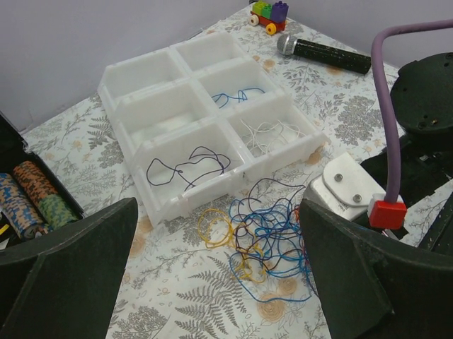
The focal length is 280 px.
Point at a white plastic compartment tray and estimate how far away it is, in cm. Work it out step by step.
Position in the image: (164, 113)
Edges: (123, 151), (278, 87)
Size in pixels = √((278 - 123)² + (151 - 87)²) = 168 px
Real size ≈ 32.7 cm
Distance = focal length · real size / size in pixels = 280 · 32.7 / 168 = 54.5 cm
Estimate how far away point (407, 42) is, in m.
0.676
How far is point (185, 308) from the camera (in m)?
0.406
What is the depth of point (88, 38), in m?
0.588
